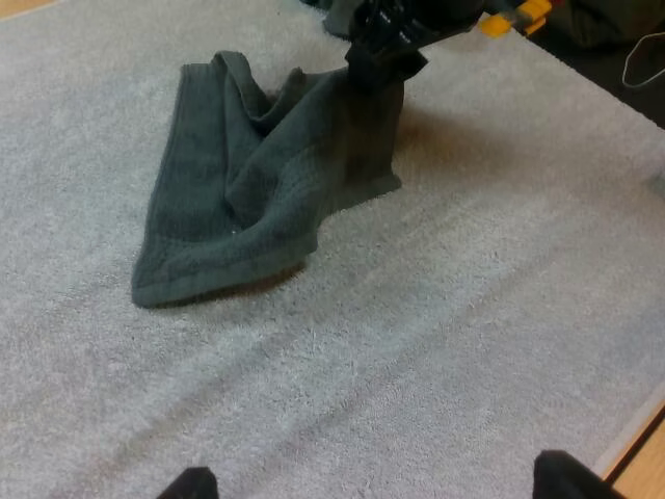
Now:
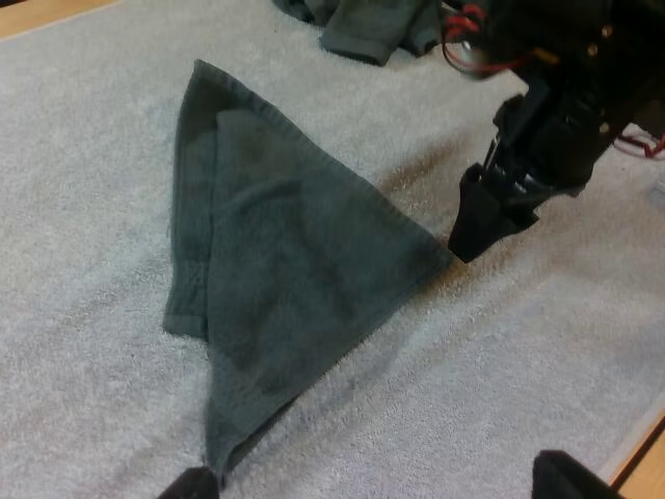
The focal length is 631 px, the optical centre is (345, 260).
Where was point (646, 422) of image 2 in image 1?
[646, 411]
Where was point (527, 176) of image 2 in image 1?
moved
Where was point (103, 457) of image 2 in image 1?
[103, 438]
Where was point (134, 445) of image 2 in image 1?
[134, 426]
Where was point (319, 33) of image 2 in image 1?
[323, 16]
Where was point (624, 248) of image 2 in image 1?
[627, 237]
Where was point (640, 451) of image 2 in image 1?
[639, 439]
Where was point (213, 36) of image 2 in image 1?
[216, 18]
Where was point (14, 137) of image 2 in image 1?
[14, 118]
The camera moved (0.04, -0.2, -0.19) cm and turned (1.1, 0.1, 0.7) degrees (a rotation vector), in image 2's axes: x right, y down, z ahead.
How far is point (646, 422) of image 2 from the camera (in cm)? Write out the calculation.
In image 1: (646, 411)
Lens distortion: small
With the camera's turn undone = (646, 411) rotated by (-1.1, -0.1, -0.7) degrees = (648, 420)
Parallax in x = 648 - 646 = 2 px, too small to triangulate
Depth: about 44.2 cm
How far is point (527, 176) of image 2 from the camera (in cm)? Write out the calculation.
In image 1: it moved, so can't triangulate
Depth: about 38.3 cm
